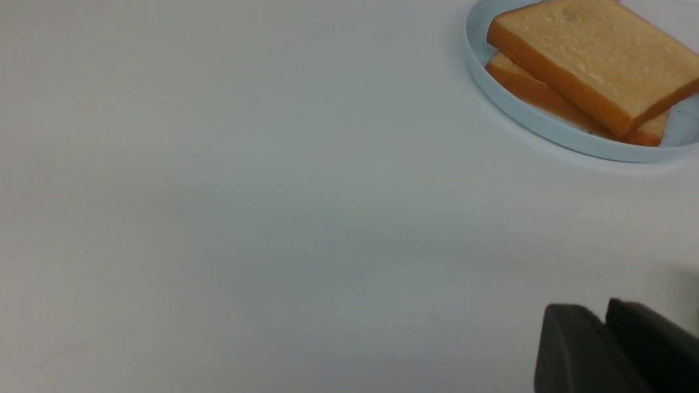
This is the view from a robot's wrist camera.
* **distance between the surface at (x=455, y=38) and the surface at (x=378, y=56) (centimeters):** 7.2
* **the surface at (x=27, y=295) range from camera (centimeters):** 23.5
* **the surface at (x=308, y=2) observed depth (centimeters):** 43.1
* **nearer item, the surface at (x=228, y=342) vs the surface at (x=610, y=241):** surface at (x=228, y=342)
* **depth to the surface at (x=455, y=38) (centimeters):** 43.4
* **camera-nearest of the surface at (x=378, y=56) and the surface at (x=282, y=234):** surface at (x=282, y=234)
